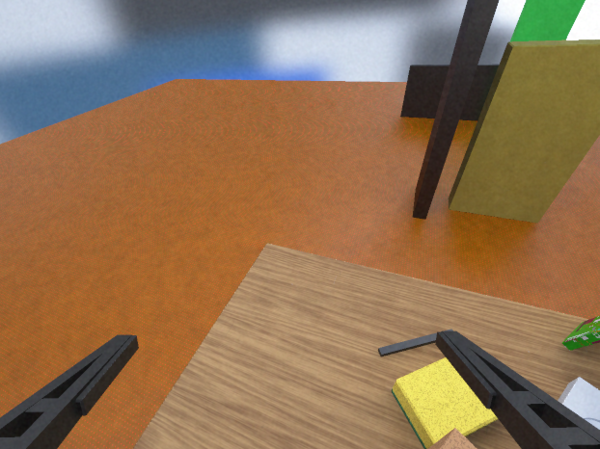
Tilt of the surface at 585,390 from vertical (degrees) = 90
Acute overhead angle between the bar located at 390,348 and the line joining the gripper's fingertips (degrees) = 11
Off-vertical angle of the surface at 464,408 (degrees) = 90
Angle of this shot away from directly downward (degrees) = 50
